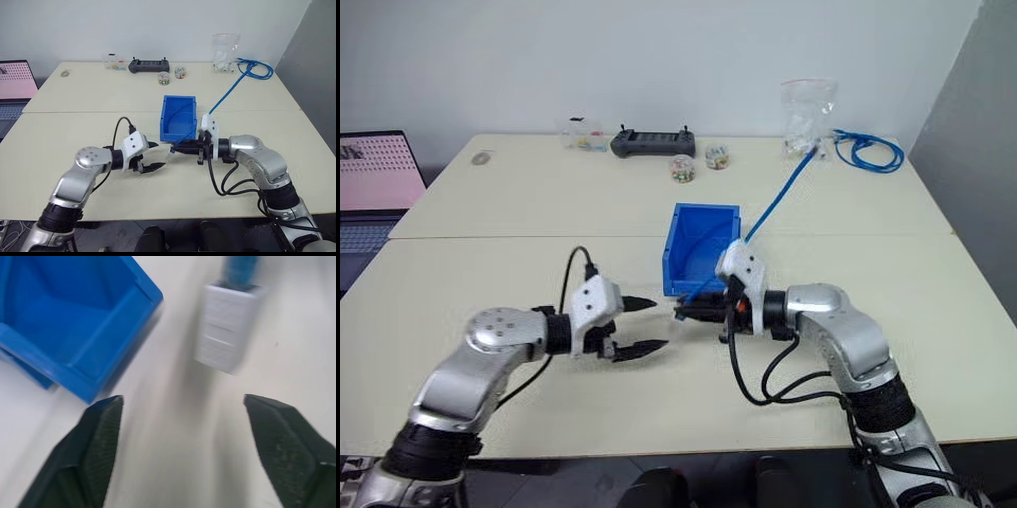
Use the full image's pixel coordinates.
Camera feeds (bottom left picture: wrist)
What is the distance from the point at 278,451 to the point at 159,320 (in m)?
0.175

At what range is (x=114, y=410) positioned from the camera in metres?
0.087

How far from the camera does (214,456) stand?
13.6cm

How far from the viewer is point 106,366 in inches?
6.07

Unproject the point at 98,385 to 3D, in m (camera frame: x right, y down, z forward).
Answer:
(-0.050, 0.002, 0.151)

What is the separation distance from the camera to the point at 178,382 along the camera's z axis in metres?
0.173

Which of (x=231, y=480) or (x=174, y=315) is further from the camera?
(x=174, y=315)

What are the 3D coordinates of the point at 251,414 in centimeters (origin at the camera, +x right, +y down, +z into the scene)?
(3.9, 1.4, 9.7)

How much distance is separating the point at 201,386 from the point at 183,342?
0.052 metres

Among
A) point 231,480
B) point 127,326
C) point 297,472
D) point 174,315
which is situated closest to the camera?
point 297,472

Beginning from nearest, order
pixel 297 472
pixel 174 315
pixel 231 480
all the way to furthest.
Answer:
1. pixel 297 472
2. pixel 231 480
3. pixel 174 315

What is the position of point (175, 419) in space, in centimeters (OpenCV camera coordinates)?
(0.5, 2.6, 15.5)

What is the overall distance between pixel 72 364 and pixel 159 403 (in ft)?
0.226

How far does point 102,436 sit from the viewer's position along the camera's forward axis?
71mm

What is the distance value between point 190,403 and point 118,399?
0.077 m

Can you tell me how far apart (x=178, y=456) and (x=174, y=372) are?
70mm

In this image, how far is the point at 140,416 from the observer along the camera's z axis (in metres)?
0.159

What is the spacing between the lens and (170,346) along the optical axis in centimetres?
19.5

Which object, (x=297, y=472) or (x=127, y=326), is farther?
(x=127, y=326)

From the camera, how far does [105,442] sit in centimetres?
7.3

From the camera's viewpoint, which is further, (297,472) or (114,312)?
(114,312)

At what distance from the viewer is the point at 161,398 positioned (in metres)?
0.166
